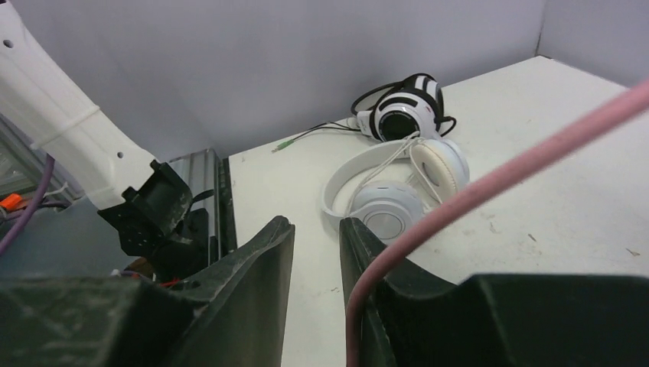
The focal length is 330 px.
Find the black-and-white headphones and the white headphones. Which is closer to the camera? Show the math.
Black-and-white headphones: pixel (406, 110), depth ≈ 49.1 cm
White headphones: pixel (386, 204), depth ≈ 37.4 cm
Depths: 37.4 < 49.1
Answer: white headphones
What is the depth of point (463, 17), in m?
0.66
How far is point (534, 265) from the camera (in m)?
0.36
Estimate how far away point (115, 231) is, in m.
0.54
